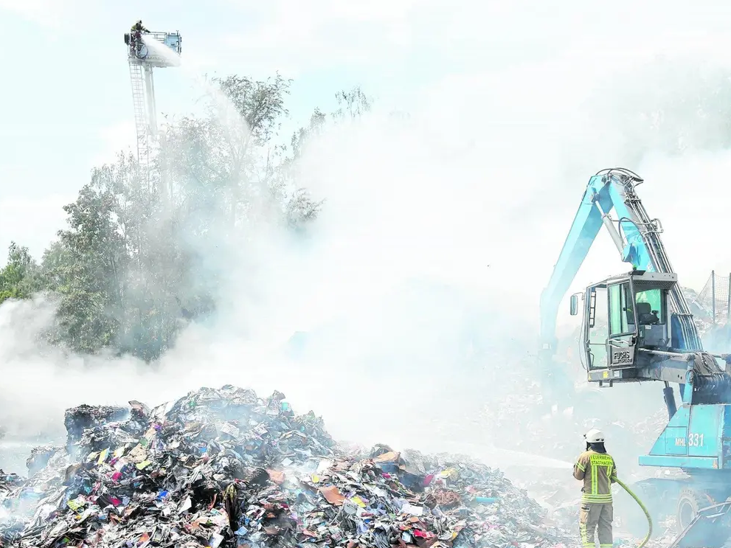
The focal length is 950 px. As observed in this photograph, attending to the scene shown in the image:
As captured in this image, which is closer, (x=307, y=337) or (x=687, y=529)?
(x=687, y=529)

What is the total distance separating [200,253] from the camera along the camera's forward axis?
29.5 metres

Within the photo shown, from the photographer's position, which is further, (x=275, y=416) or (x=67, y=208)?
(x=67, y=208)

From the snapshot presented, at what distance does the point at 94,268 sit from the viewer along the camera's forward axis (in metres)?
31.1

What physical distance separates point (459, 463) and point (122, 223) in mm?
19586

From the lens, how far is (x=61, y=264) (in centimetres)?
3216

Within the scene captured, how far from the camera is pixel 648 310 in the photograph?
12.1 meters

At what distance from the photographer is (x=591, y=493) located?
10.5m

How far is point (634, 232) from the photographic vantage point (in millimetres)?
12871

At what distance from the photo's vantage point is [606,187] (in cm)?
1349

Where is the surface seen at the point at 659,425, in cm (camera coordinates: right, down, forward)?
(636, 328, 2019)

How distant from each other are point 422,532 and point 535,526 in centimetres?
194

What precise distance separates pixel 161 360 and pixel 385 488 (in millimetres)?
18493

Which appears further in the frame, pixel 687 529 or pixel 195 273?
pixel 195 273

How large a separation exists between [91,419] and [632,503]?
7.91m

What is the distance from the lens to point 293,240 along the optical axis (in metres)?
29.2

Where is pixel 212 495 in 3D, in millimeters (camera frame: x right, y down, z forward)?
(-1704, 2480, 10799)

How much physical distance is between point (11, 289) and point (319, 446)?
32.1 metres

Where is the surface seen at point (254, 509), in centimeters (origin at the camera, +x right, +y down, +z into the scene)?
(-121, 259, 1055)

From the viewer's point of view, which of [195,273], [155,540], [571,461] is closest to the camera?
[155,540]

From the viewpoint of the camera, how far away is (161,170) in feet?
98.8

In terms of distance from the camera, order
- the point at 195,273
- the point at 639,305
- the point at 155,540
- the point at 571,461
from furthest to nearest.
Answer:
the point at 195,273, the point at 571,461, the point at 639,305, the point at 155,540

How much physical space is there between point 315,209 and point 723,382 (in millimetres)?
19603
